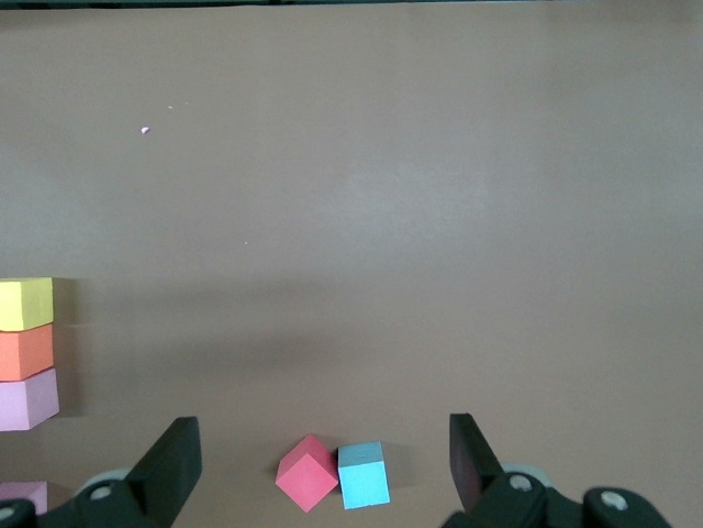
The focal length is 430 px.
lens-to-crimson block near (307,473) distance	55 cm
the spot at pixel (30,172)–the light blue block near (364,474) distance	61 cm
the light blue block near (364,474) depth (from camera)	56 cm
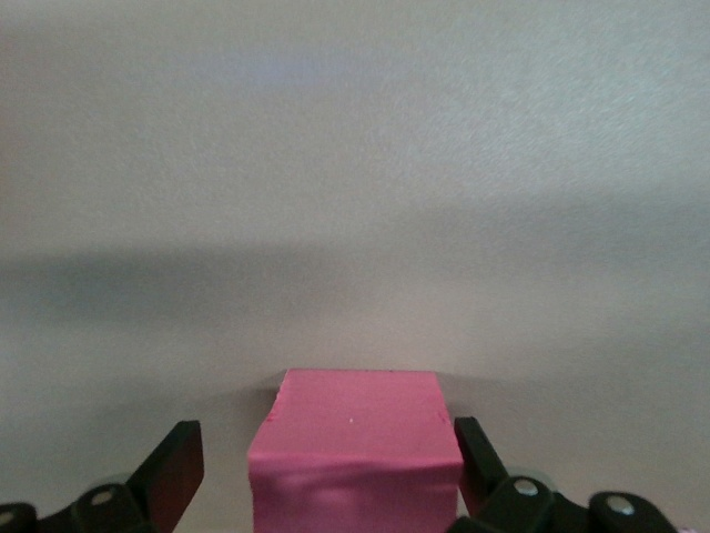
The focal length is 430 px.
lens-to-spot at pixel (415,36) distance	15 cm
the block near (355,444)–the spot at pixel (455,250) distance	8 cm
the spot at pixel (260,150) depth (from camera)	16 cm
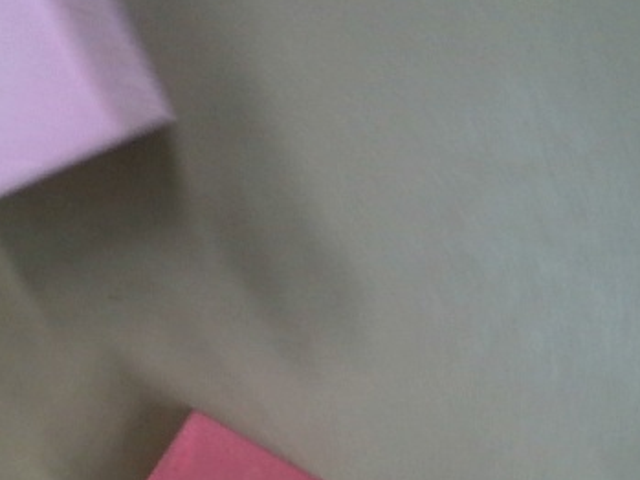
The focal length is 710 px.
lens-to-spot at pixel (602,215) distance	24 cm
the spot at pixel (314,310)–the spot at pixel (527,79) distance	10 cm
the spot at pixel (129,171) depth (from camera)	23 cm
